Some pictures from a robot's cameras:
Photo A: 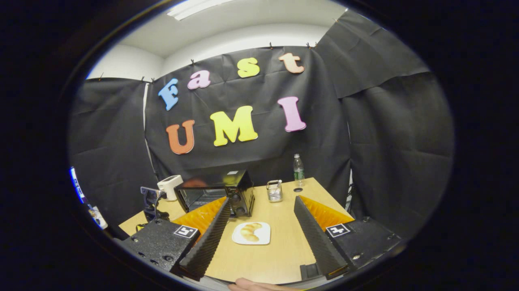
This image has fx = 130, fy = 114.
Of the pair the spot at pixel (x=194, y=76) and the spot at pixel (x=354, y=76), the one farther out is the spot at pixel (x=194, y=76).
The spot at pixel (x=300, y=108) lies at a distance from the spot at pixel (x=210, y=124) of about 687 mm.
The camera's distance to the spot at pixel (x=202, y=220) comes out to 89 mm.
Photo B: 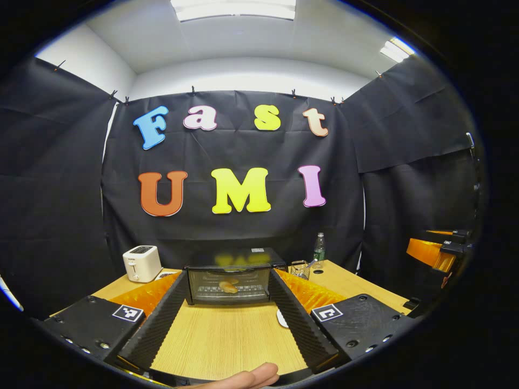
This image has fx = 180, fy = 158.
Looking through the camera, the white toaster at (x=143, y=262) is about 513 mm away.
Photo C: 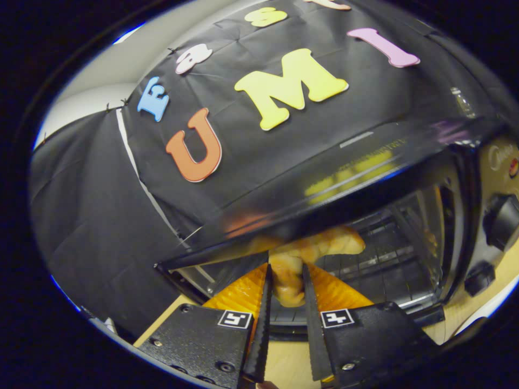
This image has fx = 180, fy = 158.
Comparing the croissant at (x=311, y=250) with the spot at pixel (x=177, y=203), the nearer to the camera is the croissant at (x=311, y=250).
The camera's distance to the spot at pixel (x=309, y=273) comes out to 110 mm.
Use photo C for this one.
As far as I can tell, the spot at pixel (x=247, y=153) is 550 mm from the camera.
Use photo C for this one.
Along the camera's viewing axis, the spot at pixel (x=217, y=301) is 81 mm out.
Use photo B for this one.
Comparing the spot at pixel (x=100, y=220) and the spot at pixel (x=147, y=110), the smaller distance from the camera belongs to the spot at pixel (x=100, y=220).
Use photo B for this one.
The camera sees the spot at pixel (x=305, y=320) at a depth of 65 mm.
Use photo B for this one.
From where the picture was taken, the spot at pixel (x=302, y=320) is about 67 mm away.
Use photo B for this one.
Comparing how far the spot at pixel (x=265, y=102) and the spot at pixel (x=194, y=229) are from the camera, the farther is the spot at pixel (x=265, y=102).
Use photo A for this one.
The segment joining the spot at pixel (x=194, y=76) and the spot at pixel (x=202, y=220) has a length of 1246 mm.
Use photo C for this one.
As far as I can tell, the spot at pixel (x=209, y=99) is 541 mm from the camera.
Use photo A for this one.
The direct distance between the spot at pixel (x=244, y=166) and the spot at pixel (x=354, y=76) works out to 1116 mm.
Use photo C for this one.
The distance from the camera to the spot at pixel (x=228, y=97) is 520 mm.
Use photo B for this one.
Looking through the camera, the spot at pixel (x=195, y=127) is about 904 mm away.
